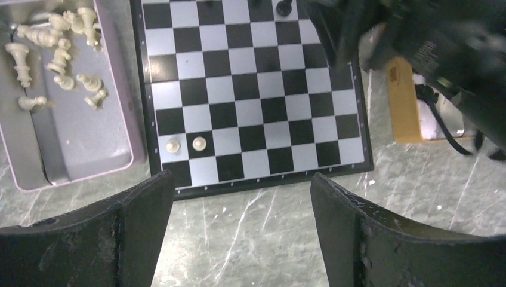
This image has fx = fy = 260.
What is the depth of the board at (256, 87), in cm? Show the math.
True size ~ 27.6 cm
Opposite edges: (143, 101), (360, 75)
Size in the image = sqrt((360 - 143)**2 + (101 - 75)**2) = 219 px
Distance from the camera = focal length * true size / size in the image = 260 * 27.6 / 219 = 32.8 cm
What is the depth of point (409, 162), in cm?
36.5
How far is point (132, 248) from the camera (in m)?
0.096
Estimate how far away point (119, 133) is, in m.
0.311
